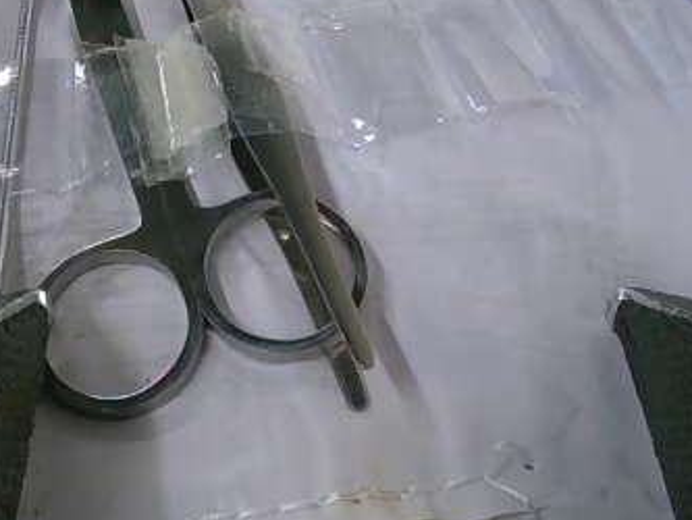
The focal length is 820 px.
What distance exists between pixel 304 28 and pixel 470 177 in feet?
0.144

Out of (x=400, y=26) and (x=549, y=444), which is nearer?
(x=549, y=444)

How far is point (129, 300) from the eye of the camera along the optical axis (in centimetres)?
10.6

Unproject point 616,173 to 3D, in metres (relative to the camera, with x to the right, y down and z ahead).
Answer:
(0.040, -0.013, 0.126)

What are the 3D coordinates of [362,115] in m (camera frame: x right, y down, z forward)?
(0.002, -0.023, 0.131)

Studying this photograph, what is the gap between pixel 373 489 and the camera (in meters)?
0.092

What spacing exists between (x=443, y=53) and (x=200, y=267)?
0.060 m

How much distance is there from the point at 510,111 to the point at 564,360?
0.147 feet

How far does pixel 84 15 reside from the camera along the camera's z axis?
5.46 inches

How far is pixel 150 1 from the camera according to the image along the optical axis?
0.484 feet

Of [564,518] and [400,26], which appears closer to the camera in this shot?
[564,518]

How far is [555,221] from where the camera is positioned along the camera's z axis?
0.390 ft

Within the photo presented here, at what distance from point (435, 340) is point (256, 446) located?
2.7 cm

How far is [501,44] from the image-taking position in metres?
0.143

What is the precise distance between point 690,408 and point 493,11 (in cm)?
8.7

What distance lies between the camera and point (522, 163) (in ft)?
0.412

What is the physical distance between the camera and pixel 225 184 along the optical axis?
11.8 cm

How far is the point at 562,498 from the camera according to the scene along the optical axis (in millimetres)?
94

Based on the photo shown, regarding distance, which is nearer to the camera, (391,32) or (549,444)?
(549,444)

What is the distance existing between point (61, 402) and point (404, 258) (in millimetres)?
49

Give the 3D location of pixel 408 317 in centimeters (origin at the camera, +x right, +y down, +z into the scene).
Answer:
(0.8, 0.7, 10.9)
